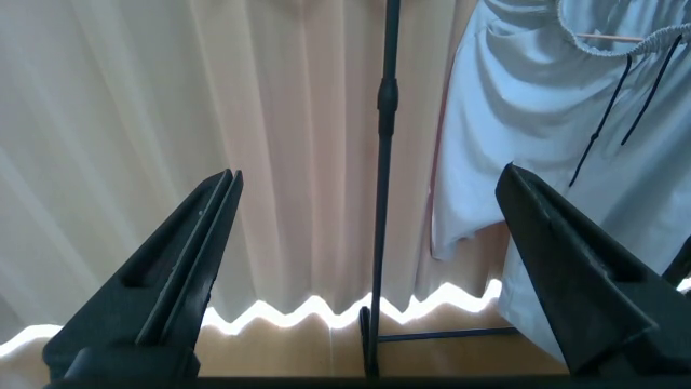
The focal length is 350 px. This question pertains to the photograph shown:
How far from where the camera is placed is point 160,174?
825 millimetres

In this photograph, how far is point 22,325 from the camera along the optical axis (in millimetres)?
1139

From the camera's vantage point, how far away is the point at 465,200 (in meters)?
0.778

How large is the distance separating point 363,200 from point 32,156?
2.501 ft

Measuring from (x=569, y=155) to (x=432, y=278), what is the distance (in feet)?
2.088

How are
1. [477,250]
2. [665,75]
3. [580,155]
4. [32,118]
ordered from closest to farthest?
[665,75] → [580,155] → [32,118] → [477,250]

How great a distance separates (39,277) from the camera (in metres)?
1.022

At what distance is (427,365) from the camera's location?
1034mm

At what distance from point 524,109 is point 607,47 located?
148 mm

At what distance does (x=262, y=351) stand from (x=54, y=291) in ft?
2.132

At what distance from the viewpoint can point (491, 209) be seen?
75.0cm

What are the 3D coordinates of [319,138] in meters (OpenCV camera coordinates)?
(-0.052, -0.128, 0.853)

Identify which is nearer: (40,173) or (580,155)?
(580,155)

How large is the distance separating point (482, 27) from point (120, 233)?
3.247 feet

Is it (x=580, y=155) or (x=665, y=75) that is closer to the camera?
(x=665, y=75)

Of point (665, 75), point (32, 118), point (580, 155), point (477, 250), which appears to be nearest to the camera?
point (665, 75)

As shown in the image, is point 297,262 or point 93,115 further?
point 297,262

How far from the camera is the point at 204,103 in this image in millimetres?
777

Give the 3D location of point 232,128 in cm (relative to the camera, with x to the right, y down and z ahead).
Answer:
(-24.6, -14.7, 81.1)

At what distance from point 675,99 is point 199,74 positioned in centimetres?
79.7

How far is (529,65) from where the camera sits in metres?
0.600

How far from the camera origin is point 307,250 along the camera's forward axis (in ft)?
3.518

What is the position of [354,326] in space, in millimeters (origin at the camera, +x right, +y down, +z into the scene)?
(46, 439, 1159)
